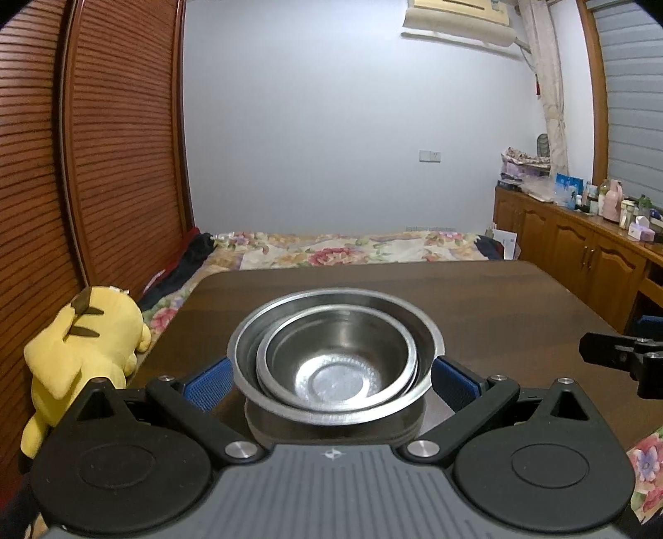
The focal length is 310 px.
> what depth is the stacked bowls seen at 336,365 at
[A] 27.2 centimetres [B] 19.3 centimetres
A
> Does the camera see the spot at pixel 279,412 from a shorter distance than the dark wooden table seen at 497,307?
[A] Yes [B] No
A
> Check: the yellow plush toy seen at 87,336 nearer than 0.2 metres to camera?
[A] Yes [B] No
B
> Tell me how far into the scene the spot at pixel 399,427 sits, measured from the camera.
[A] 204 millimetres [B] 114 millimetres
A
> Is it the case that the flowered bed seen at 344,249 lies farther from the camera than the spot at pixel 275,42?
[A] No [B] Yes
A
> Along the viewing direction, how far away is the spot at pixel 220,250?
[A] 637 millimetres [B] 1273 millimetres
B
